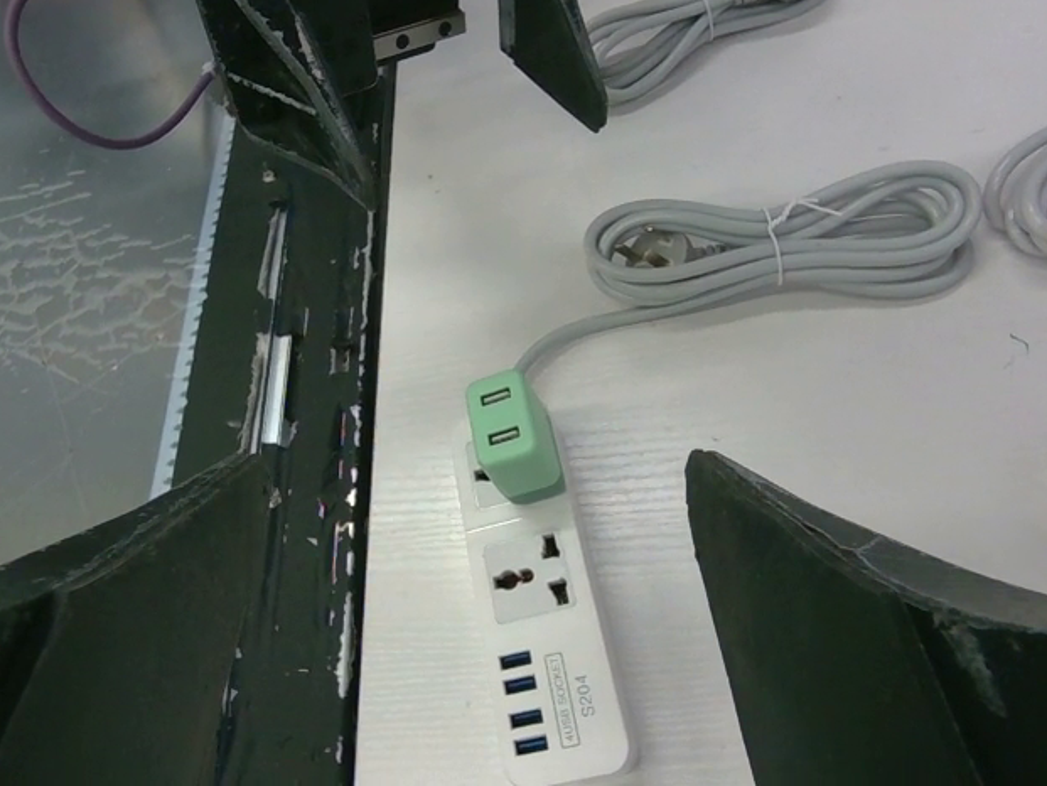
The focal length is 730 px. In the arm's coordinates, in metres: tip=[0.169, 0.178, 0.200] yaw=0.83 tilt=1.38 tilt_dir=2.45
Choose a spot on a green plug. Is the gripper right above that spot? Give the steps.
Green plug: at (516, 449)
Going straight down, the gripper lands at: (583, 611)
Gap right in the picture ≈ -0.015 m
Gap up in the picture ≈ 0.052 m
Picture right, in the arm's axes = (cos(yaw), sin(yaw)) = (cos(0.83), sin(0.83)) = (0.675, 0.738)
Picture up, in the arm's axes = (-sin(yaw), cos(yaw)) = (-0.738, 0.675)
Move = gap right × picture right + gap up × picture up = -0.015 × (0.675, 0.738) + 0.052 × (-0.738, 0.675) = (-0.049, 0.024) m
Target = tip + move = (0.169, 0.178) + (-0.049, 0.024) = (0.120, 0.202) m
Length of the move = √((-0.049)² + 0.024²) = 0.055 m
Lined up (within 0.02 m)? 0.055 ≥ 0.02, so no
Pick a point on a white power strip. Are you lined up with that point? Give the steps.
White power strip: at (565, 744)
Going straight down, the gripper lands at: (583, 611)
Gap right in the picture ≈ -0.010 m
Gap up in the picture ≈ -0.047 m
Picture right, in the arm's axes = (cos(yaw), sin(yaw)) = (cos(0.83), sin(0.83)) = (0.675, 0.738)
Picture up, in the arm's axes = (-sin(yaw), cos(yaw)) = (-0.738, 0.675)
Move = gap right × picture right + gap up × picture up = -0.010 × (0.675, 0.738) + (-0.047) × (-0.738, 0.675) = (0.028, -0.039) m
Target = tip + move = (0.169, 0.178) + (0.028, -0.039) = (0.197, 0.139) m
Length of the move = √(0.028² + (-0.039)²) = 0.048 m
Lined up (within 0.02 m)? 0.048 ≥ 0.02, so no
